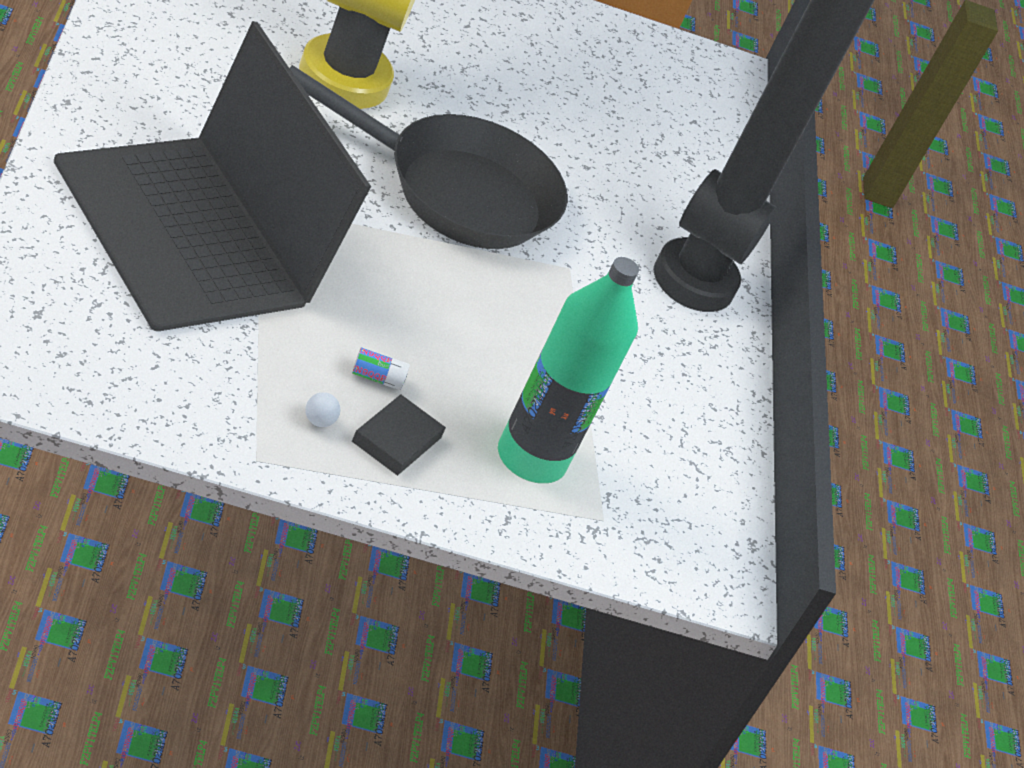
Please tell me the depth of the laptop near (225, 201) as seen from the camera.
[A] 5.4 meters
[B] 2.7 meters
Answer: B
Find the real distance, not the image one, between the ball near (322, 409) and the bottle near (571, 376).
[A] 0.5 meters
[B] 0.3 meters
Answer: B
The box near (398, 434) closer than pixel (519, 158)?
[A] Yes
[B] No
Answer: A
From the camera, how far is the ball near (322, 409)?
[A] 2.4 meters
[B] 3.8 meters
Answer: A
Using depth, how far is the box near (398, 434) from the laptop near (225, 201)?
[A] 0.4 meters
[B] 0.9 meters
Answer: A
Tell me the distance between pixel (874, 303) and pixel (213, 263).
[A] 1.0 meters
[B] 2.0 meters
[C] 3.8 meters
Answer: B
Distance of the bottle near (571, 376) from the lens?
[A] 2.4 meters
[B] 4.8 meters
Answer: A
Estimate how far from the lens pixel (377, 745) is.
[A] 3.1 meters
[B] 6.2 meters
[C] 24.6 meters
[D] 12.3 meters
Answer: A
